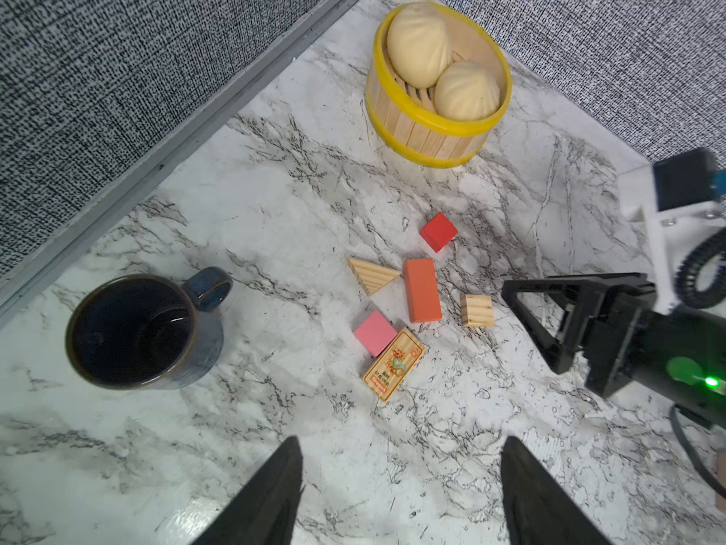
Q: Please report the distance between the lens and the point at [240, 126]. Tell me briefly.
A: The camera is 34.2 cm from the point at [240, 126].
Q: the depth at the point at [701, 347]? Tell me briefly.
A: I'd estimate 15.1 cm.
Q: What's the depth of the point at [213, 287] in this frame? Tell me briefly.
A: 22.4 cm.
